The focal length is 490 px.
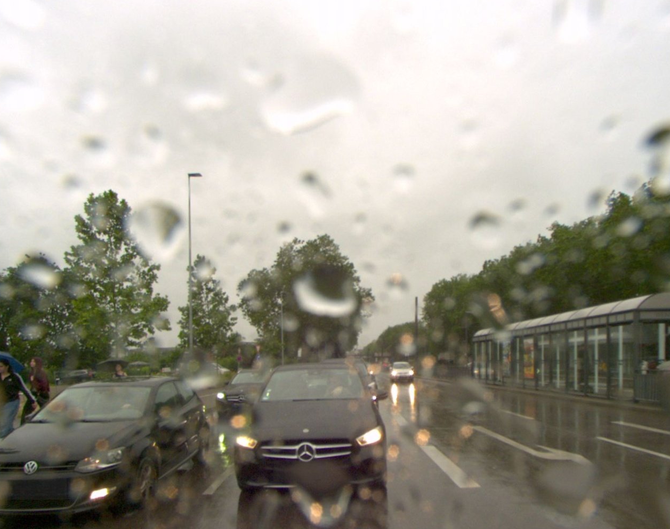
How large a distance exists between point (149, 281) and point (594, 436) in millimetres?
18254

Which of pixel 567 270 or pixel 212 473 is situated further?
pixel 567 270

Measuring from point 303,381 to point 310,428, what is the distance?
159 centimetres

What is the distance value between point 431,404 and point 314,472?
12.7 m

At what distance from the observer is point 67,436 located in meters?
5.08

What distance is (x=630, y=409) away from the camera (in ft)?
40.8

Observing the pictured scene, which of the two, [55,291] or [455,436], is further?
[55,291]

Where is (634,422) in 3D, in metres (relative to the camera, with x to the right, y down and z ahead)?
(7.04, 3.66, 10.84)

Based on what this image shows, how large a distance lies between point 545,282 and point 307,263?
91.7ft

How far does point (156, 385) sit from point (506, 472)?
805 inches

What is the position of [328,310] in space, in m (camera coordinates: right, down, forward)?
(-0.72, 5.75, 59.63)

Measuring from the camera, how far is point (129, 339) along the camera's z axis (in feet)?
67.4

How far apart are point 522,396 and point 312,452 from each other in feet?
53.8

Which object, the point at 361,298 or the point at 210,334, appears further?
the point at 361,298

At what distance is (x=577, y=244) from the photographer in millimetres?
52769

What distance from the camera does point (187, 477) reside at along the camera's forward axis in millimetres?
6834

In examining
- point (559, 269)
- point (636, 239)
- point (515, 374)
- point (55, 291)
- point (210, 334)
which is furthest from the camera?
point (55, 291)

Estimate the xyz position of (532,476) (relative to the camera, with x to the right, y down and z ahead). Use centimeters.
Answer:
(274, 288, 621)

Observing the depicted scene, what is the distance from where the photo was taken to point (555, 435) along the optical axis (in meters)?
9.30

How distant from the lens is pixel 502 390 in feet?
73.2

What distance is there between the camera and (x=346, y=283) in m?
65.0

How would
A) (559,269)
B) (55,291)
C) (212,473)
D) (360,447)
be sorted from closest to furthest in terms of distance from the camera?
(360,447) < (212,473) < (559,269) < (55,291)

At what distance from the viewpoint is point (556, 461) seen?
278 inches
